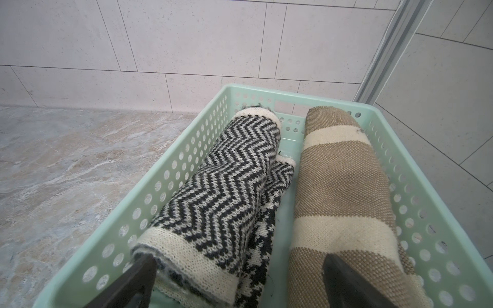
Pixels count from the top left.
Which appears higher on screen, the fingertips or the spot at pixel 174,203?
the spot at pixel 174,203
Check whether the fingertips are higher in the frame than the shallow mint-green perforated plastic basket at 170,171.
no
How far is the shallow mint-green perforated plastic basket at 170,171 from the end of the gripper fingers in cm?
11.2 cm
